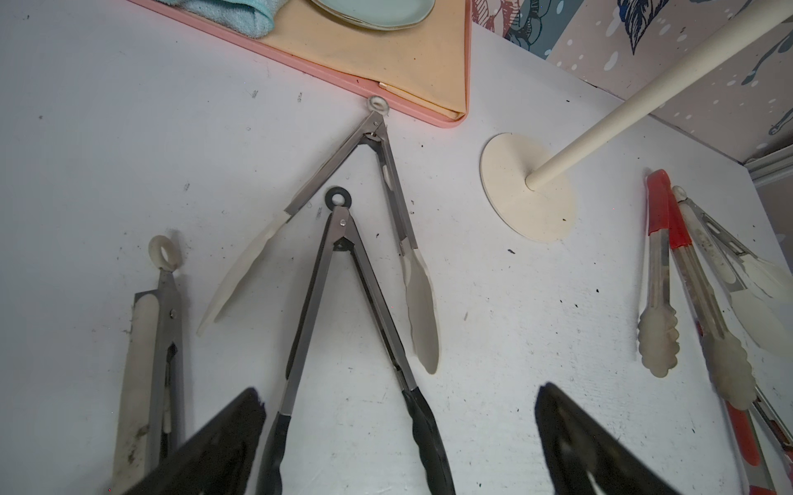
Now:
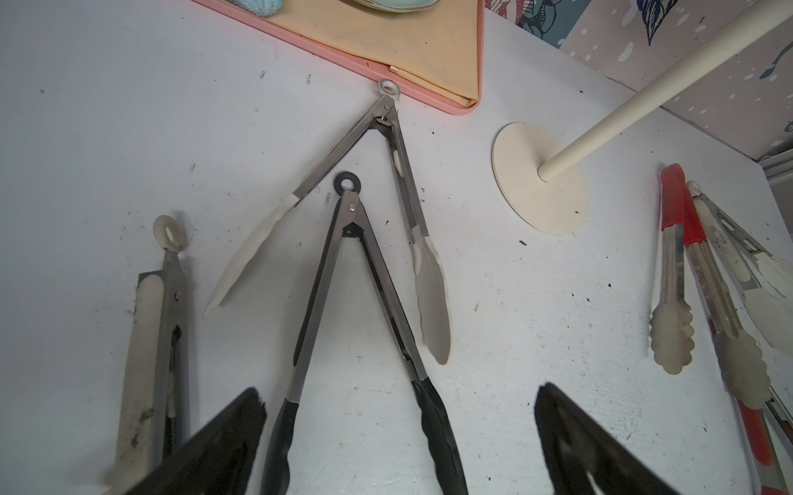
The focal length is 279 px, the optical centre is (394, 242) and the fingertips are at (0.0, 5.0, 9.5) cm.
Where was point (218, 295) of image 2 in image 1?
[212, 312]
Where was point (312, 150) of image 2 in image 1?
[303, 166]
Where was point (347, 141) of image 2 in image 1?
[338, 157]
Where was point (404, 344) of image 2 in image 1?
[394, 355]
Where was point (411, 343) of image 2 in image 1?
[401, 354]
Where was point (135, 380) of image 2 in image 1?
[131, 398]
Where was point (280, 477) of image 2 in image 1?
[273, 488]
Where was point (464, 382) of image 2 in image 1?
[454, 390]
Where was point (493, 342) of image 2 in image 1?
[482, 350]
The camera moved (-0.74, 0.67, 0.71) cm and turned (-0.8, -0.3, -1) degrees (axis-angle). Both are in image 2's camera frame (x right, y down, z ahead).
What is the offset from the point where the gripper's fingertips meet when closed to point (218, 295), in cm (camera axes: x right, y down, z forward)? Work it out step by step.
In image 1: (212, 312)
Lens distortion: small, but non-square pixels can throw off triangulation
Estimated depth: about 16.3 cm
Right of the camera = (x - centre x) * depth / focal length = (218 - 394) * 16.3 / 279 = -10.3 cm
Down from the camera = (y - centre y) * depth / focal length = (295 - 242) * 16.3 / 279 = 3.1 cm
Offset = (right, down, depth) - fingertips = (-10.3, 3.1, 16.3) - (0.0, 5.0, 9.5) = (-10.3, -1.9, 6.8) cm
Between the fingers? no
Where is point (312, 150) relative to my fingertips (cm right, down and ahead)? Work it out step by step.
In image 1: (303, 166)
Lens distortion: small
Without the rotation = (303, 166) rotated by (0.8, 0.3, 1) degrees = (306, 160)
Disparity in y = 160 - 150 = 10 px
Pixels from centre = 160 - 242 = -82 px
Depth = (focal length * move down - pixels from centre * move ahead) / disparity = (279 * 0.67 - (-82) * 0.71) / 10 = (186.93 - (-58.22)) / 10 = 245.15 / 10 = 24.5 cm
Right of the camera: about -7.3 cm
Down from the camera: about -7.6 cm
Offset = (right, down, depth) - fingertips = (-7.3, -7.6, 24.5) - (0.0, 5.0, 9.5) = (-7.3, -12.6, 15.0) cm
Between the fingers? no
